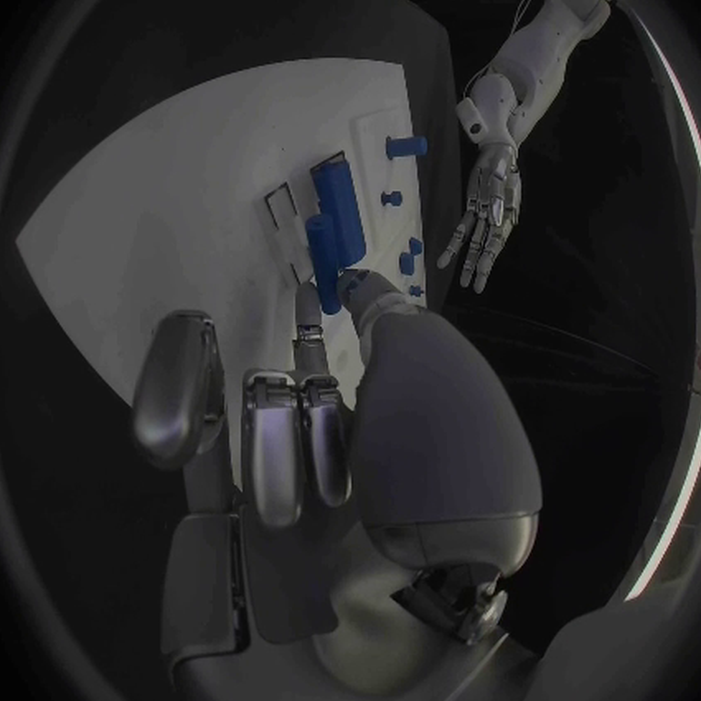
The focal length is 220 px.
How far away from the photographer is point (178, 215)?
8.5 centimetres

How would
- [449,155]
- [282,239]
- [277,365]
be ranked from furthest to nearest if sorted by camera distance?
1. [449,155]
2. [277,365]
3. [282,239]

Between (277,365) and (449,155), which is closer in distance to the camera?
(277,365)

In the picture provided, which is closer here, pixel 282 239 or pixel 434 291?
pixel 282 239

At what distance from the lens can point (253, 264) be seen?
0.127 meters

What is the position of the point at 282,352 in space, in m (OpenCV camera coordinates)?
(-0.050, 0.001, 0.158)

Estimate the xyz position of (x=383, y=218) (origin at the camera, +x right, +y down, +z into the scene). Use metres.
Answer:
(0.036, -0.116, 0.224)

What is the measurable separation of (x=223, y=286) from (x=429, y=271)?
365mm

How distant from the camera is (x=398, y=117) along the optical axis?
0.690 feet

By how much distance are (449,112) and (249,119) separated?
50.3cm

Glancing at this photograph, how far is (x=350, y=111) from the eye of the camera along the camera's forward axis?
6.12 inches

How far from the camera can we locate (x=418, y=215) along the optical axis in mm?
300

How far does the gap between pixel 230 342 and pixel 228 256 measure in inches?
1.63

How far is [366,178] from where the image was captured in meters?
0.187

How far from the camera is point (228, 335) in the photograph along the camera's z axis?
0.123 meters

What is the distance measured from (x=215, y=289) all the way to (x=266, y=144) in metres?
0.081

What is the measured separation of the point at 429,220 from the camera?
0.344 m

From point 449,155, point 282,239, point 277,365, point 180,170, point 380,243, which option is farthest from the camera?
point 449,155

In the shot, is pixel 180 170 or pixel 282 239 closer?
pixel 180 170

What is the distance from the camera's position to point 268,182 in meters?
0.120

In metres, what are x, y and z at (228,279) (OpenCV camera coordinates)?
(-0.071, -0.033, 0.116)

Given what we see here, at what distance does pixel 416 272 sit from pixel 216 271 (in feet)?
0.980

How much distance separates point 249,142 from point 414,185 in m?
0.245
